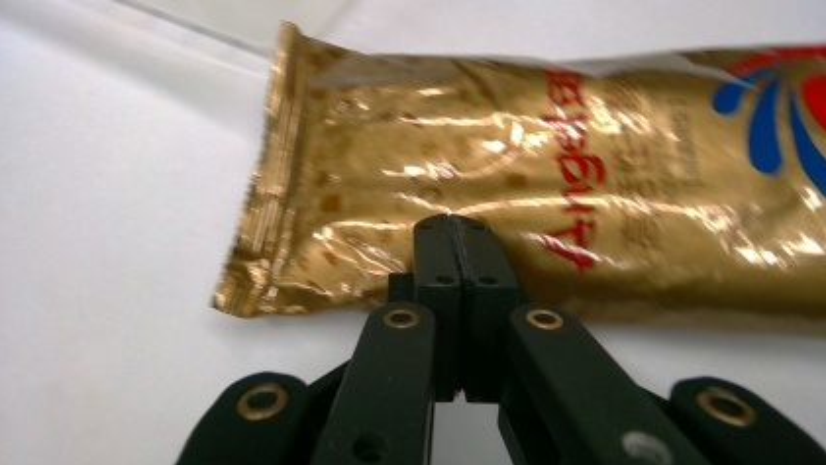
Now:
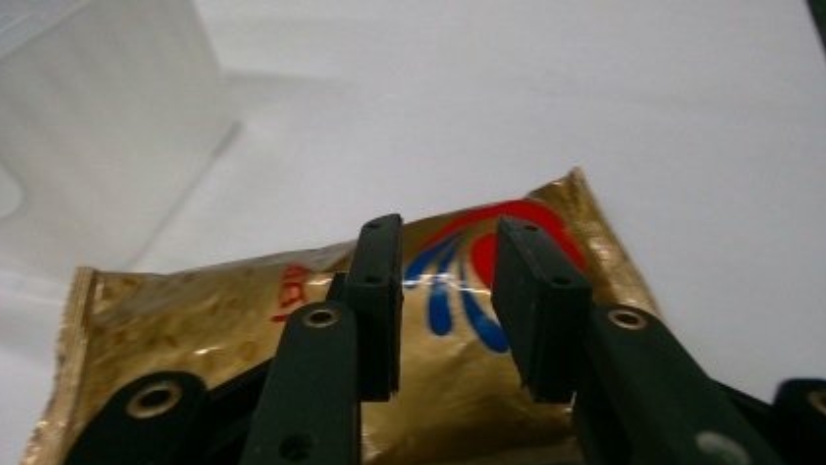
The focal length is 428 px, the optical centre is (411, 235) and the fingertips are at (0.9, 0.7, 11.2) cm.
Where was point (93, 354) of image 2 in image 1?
[311, 119]
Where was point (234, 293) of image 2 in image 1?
[484, 82]
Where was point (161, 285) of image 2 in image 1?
[380, 62]
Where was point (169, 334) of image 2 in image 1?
[408, 111]
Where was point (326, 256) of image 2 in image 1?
[593, 66]
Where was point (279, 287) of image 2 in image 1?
[546, 84]
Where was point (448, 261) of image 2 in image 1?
[773, 92]
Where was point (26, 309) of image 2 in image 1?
[196, 67]
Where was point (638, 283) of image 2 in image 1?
out of view
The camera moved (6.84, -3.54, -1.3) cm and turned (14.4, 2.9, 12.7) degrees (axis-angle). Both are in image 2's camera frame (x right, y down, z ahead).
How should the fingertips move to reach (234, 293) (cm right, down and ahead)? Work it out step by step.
Same point in image 1: (484, 82)
Lens distortion: small
With the camera's turn undone = (484, 82) rotated by (-14.4, -2.9, -12.7) degrees = (437, 186)
Shift in x = 437 − 234 = 203 px
Pixels from centre = 437 − 411 = 26 px
Depth = (focal length × move right − pixels from centre × move ahead) / shift = (428 × 6.84 − 26 × (-1.3)) / 203 = (2927.52 − (-33.8)) / 203 = 2961.32 / 203 = 14.6 cm
Right of the camera = (x − centre x) × depth / focal length = (234 − 411) × 14.6 / 428 = -6.0 cm
Down from the camera = (y − centre y) × depth / focal length = (293 − 235) × 14.6 / 428 = 2.0 cm
From the fingertips = (right, down, depth) − fingertips = (-6.0, 2.0, 14.6) − (0.9, 0.7, 11.2) = (-6.9, 1.3, 3.4) cm
Between the fingers? no
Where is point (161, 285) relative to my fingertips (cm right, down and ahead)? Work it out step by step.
Same point in image 1: (380, 62)
Lens distortion: small
With the camera's turn undone = (380, 62) rotated by (-14.4, -2.9, -12.7) degrees = (337, 189)
Shift in x = 337 − 161 = 176 px
Pixels from centre = 337 − 411 = -74 px
Depth = (focal length × move right − pixels from centre × move ahead) / shift = (428 × 6.84 − (-74) × (-1.3)) / 176 = (2927.52 − 96.2) / 176 = 2831.32 / 176 = 16.1 cm
Right of the camera = (x − centre x) × depth / focal length = (161 − 411) × 16.1 / 428 = -9.4 cm
Down from the camera = (y − centre y) × depth / focal length = (285 − 235) × 16.1 / 428 = 1.9 cm
From the fingertips = (right, down, depth) − fingertips = (-9.4, 1.9, 16.1) − (0.9, 0.7, 11.2) = (-10.3, 1.2, 4.9) cm
Between the fingers? no
